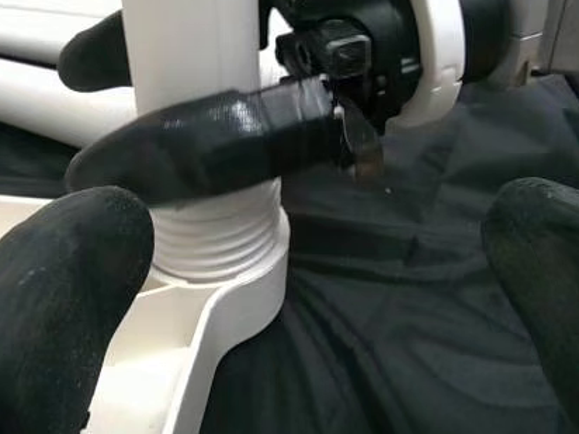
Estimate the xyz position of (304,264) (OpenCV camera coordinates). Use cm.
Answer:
(0.6, 2.0, 24.4)

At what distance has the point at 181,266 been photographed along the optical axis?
0.20 m

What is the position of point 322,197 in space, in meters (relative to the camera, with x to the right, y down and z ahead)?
(0.016, -0.010, 0.274)

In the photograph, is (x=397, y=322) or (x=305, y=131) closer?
(x=305, y=131)

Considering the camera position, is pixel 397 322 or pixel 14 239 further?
pixel 397 322

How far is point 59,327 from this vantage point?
67mm

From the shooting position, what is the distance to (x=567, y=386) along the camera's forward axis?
0.262ft

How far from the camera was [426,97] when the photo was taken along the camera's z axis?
7.46 inches

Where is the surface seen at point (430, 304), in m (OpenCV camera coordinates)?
(0.054, 0.033, 0.223)

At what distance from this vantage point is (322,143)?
16.7 cm

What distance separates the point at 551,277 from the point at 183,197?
11.3 centimetres

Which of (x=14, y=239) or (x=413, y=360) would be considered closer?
(x=14, y=239)

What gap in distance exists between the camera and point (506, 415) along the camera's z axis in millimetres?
193

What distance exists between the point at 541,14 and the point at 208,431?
0.578ft

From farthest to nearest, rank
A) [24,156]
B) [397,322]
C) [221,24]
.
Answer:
[24,156]
[397,322]
[221,24]

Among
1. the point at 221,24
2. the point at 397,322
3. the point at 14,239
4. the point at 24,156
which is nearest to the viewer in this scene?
the point at 14,239

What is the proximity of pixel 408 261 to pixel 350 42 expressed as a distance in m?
0.10

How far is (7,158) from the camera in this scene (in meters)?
0.32

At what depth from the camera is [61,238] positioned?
0.07 metres

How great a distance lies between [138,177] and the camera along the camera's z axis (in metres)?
0.17

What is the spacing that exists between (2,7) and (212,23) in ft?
1.11

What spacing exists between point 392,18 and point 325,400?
0.13 m
